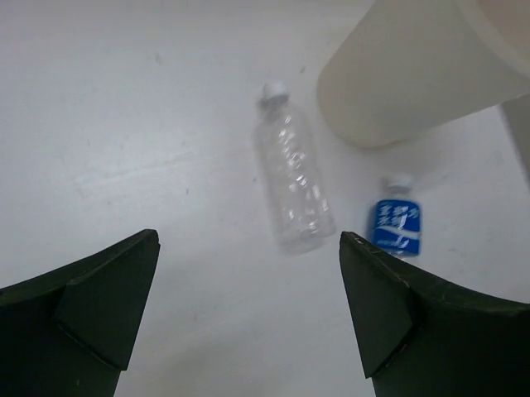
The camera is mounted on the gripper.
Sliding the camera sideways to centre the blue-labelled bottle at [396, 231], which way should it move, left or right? right
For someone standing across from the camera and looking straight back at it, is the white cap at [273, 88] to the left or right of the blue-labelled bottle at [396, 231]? right
